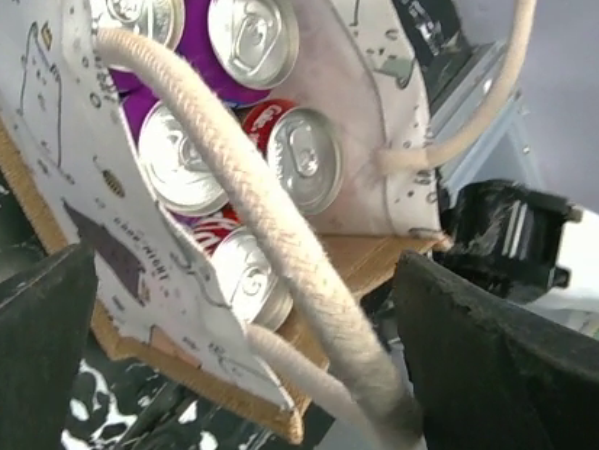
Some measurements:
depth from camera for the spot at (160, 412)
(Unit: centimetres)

I'd estimate 36.3 cm.

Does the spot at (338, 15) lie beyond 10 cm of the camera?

Yes

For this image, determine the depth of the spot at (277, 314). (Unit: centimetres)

Around 25.7 cm.

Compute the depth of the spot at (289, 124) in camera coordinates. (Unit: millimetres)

The camera is 274 mm from the spot at (289, 124).

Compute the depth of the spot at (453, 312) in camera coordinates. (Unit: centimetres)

Around 11.0 cm.

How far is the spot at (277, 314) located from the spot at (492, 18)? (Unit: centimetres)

About 49.4 cm.

